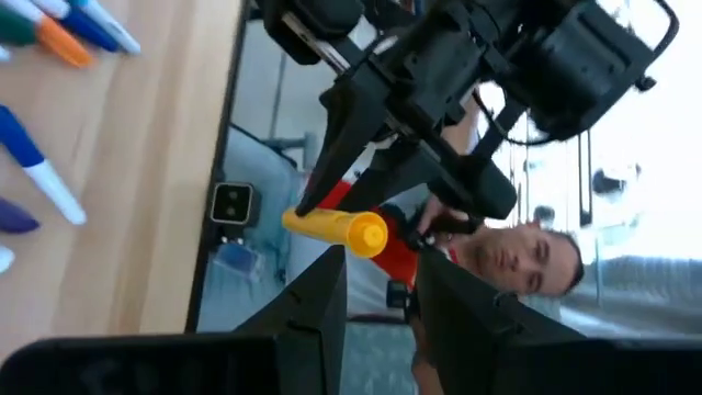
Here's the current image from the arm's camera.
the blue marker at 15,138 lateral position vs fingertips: 20.6 centimetres left.
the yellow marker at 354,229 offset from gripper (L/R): 1.0 centimetres left.
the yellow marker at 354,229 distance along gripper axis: 3.7 centimetres.
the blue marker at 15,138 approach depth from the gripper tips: 10.6 centimetres.
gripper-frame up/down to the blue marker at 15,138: 2.0 centimetres up.
